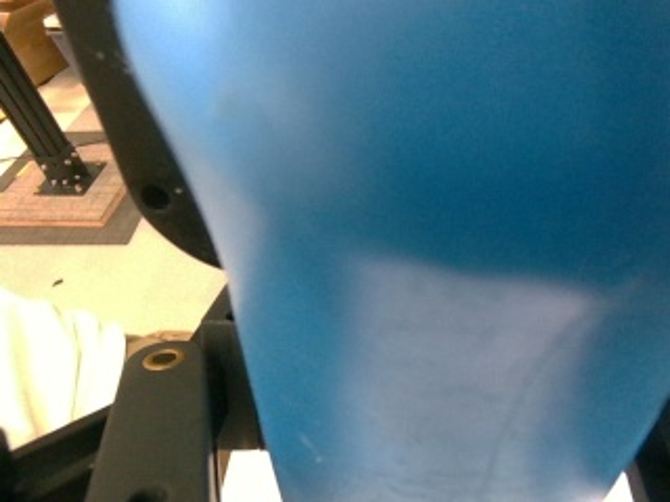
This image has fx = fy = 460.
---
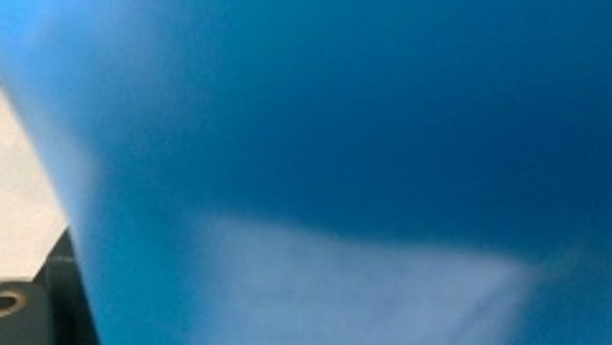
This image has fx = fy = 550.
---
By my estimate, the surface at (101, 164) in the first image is 1574 mm from the camera.
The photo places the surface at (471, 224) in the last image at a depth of 52 mm.
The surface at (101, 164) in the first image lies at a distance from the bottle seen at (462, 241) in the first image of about 1755 mm.
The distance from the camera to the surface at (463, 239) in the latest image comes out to 53 mm.
